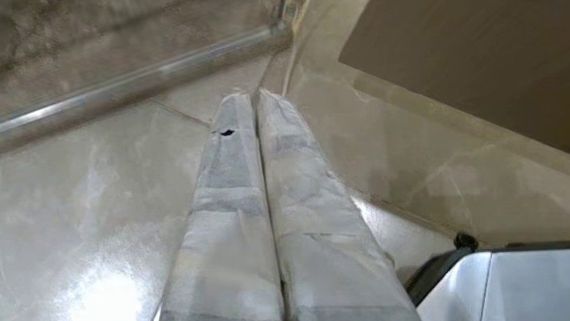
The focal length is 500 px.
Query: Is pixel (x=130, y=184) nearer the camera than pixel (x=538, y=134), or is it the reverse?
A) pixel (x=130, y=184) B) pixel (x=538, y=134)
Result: B
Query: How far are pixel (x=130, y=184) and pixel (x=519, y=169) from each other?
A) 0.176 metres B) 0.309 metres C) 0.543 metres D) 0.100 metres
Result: C
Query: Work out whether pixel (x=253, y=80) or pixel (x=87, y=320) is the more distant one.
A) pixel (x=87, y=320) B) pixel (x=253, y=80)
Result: B
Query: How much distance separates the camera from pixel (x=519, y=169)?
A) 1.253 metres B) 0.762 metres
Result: B
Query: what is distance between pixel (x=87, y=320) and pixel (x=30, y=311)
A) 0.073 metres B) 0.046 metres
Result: A
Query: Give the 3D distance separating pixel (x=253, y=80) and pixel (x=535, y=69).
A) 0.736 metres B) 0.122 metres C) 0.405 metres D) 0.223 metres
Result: C
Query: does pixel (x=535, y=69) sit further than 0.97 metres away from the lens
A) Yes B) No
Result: B
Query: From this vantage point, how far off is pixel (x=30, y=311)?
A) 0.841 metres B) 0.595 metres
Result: B
